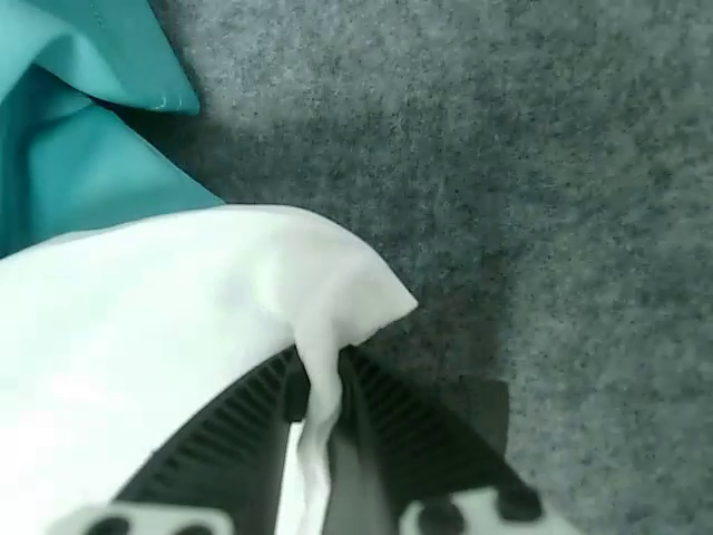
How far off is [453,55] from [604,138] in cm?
5.5

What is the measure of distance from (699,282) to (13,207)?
22.5 cm

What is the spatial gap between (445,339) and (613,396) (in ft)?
0.20

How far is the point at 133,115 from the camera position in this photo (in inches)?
7.21

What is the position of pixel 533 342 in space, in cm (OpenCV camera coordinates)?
(6.2, 2.6, 17.6)

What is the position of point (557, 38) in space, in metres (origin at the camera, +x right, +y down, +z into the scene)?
(0.063, -0.072, 0.159)

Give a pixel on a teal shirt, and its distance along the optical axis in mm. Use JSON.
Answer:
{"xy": [78, 134], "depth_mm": 166}

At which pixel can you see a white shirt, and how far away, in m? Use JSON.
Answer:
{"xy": [168, 336], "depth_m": 0.158}

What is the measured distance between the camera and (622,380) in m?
0.17

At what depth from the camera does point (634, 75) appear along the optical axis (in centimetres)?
15.8

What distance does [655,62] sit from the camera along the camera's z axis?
15.6 centimetres

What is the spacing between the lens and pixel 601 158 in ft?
0.54

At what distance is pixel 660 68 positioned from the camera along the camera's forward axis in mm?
156

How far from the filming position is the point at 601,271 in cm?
16.9

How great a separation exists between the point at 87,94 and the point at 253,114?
0.05 meters

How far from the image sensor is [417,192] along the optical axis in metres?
0.17
